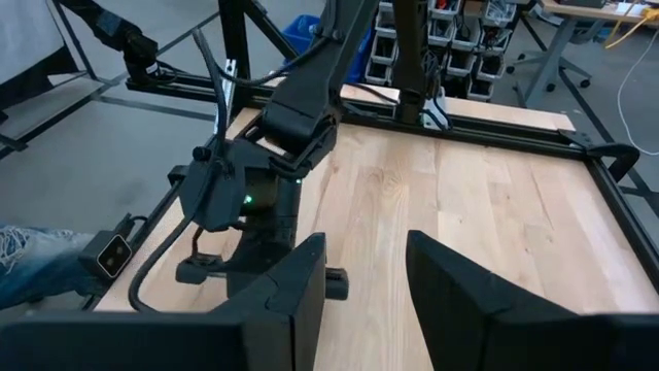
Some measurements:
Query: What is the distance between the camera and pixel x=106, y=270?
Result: Roughly 41.1 cm.
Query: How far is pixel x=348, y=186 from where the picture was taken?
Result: About 58.0 cm.
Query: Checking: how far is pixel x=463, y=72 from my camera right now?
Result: Estimated at 217.3 cm.
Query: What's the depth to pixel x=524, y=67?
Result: 303.3 cm, roughly.
